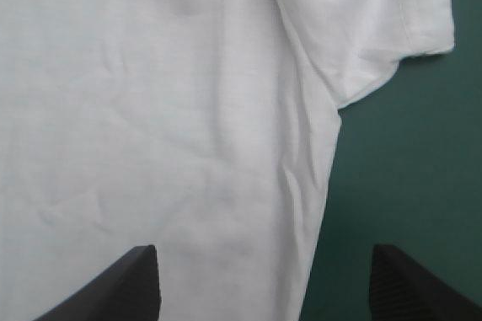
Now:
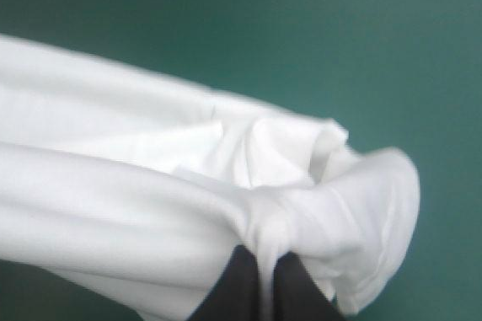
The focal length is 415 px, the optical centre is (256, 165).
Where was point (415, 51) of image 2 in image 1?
out of view
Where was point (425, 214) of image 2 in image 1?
out of view
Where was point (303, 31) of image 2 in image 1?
out of view
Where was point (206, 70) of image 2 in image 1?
out of view
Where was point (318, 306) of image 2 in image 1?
on the gripper
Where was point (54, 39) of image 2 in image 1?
out of view
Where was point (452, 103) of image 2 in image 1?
out of view
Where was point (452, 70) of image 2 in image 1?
out of view
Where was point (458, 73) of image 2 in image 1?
out of view
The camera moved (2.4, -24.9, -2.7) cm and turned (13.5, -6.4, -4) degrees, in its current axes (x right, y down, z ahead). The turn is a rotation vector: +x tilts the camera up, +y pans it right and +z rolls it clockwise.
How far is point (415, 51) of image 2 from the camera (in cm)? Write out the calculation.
Same point in image 1: out of view, so can't triangulate
Depth by eye ≈ 30.2 cm
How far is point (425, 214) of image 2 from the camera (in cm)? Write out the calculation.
Same point in image 1: out of view, so can't triangulate
Depth by eye ≈ 26.8 cm
